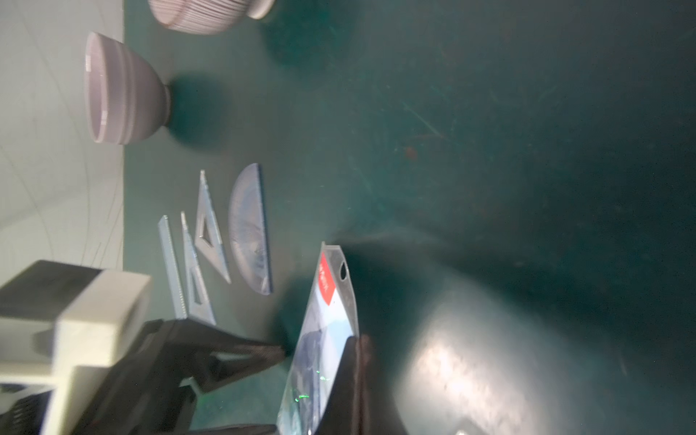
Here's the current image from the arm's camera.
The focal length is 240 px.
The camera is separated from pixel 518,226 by 102 mm.
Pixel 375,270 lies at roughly 144 mm from the camera.
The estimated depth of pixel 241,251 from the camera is 235 mm.
